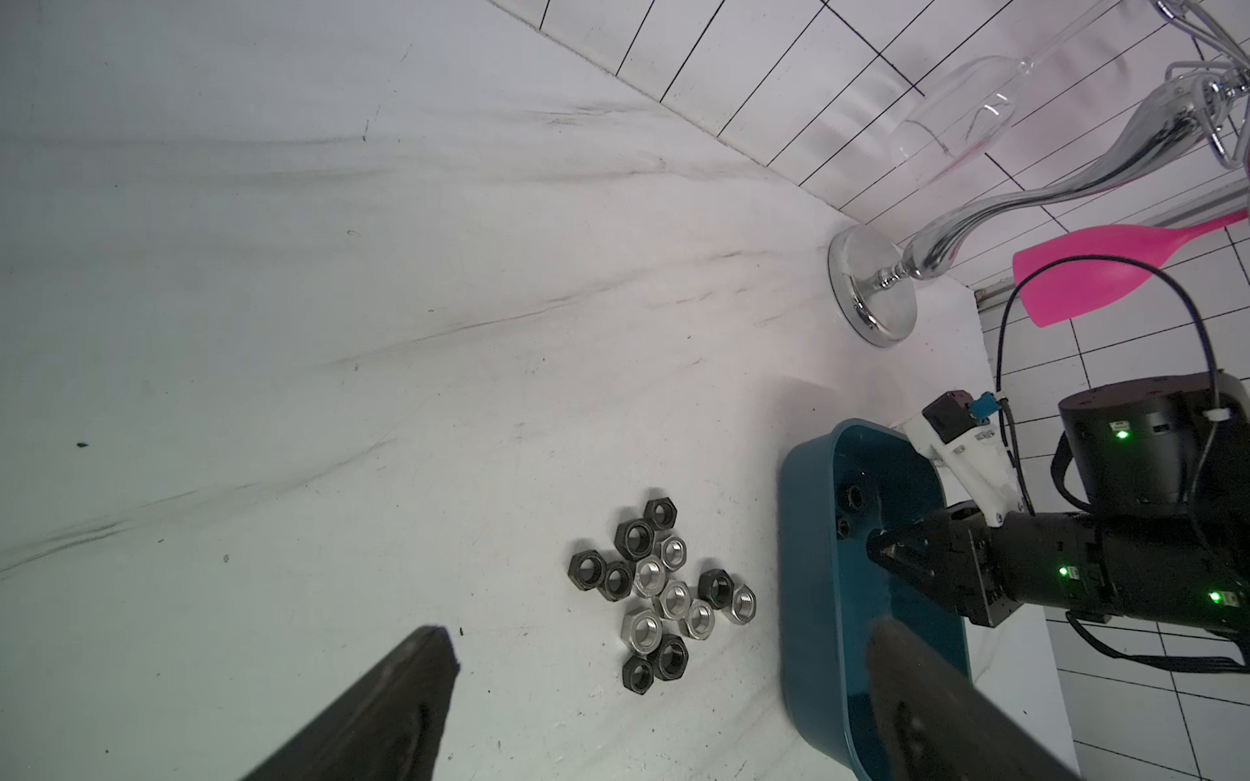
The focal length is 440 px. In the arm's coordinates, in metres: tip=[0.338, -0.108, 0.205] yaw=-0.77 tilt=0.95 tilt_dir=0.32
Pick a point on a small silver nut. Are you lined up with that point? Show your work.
Small silver nut: pixel (640, 630)
Where the gripper would land, going straight down: (460, 588)
Offset right in the image ≈ 0.116 m
Offset up in the image ≈ -0.028 m
Image right, in the arm's axes = (cos(yaw), sin(yaw)) = (cos(-0.77), sin(-0.77)) = (0.718, -0.696)
Image up, in the arm's axes = (-sin(yaw), cos(yaw)) = (0.696, 0.718)
Move = offset right × image right + offset up × image up = 0.116 × (0.718, -0.696) + (-0.028) × (0.696, 0.718) = (0.064, -0.101) m
Goal = tip + move = (0.338, -0.108) + (0.064, -0.101) = (0.402, -0.209) m
Distance to move = √(0.064² + (-0.101)²) = 0.120 m
Lined up (within 0.02 m)? 0.120 ≥ 0.02, so no
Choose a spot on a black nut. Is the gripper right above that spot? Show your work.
Black nut: pixel (713, 581)
Where the gripper would land, going straight down: (460, 588)
Offset right in the image ≈ 0.172 m
Offset up in the image ≈ -0.001 m
Image right, in the arm's axes = (cos(yaw), sin(yaw)) = (cos(-0.77), sin(-0.77)) = (0.718, -0.696)
Image up, in the arm's axes = (-sin(yaw), cos(yaw)) = (0.696, 0.718)
Move = offset right × image right + offset up × image up = 0.172 × (0.718, -0.696) + (-0.001) × (0.696, 0.718) = (0.123, -0.120) m
Goal = tip + move = (0.338, -0.108) + (0.123, -0.120) = (0.461, -0.228) m
Distance to move = √(0.123² + (-0.120)²) = 0.172 m
Lined up (within 0.02 m)? 0.172 ≥ 0.02, so no
